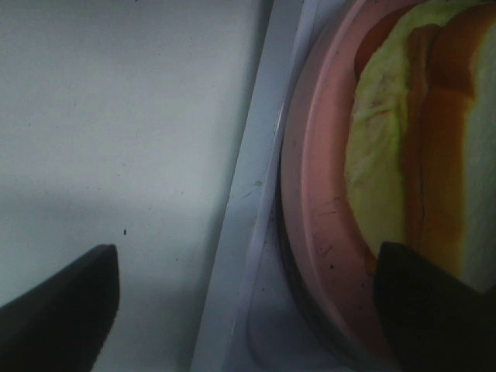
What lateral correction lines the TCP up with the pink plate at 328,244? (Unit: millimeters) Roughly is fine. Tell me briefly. Probably 41 mm to the right.
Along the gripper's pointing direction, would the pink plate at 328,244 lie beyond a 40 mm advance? Yes
